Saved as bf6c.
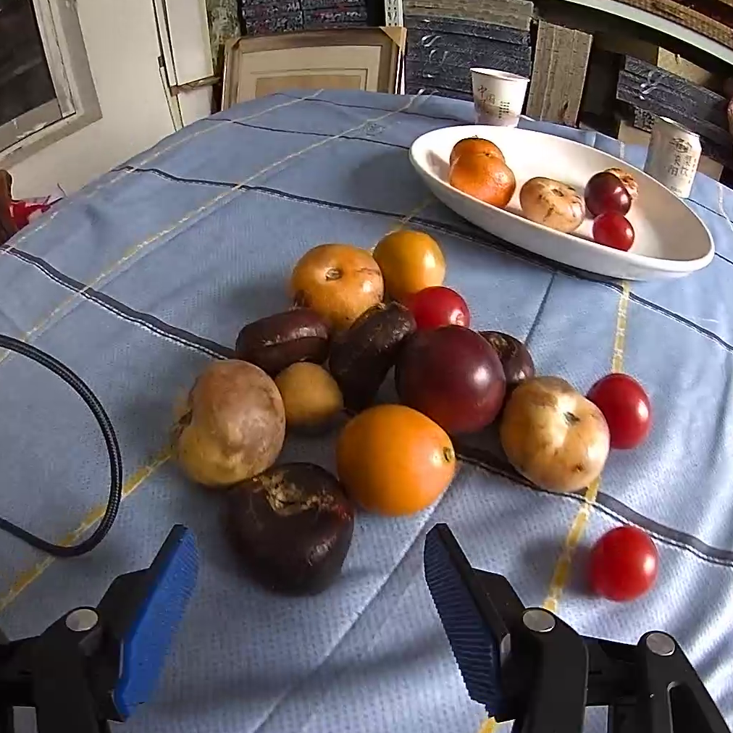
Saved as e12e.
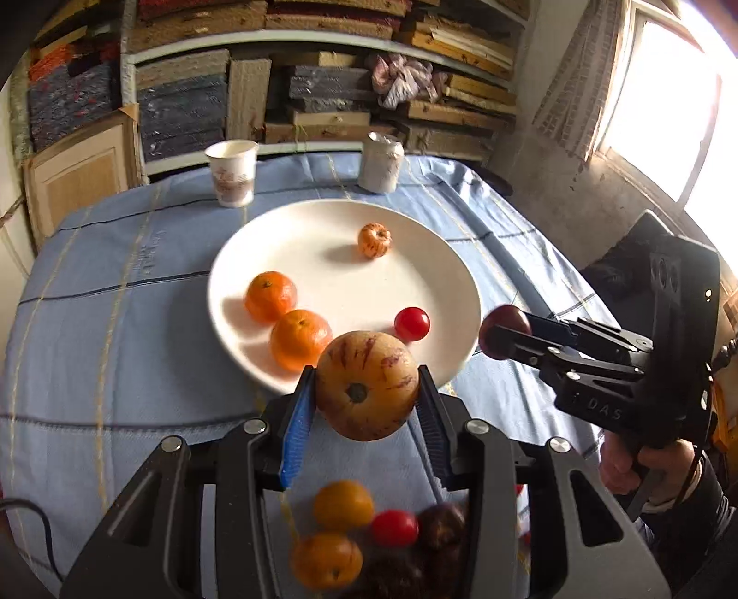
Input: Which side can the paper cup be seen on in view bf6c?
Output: right
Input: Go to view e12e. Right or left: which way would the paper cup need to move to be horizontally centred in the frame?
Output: right
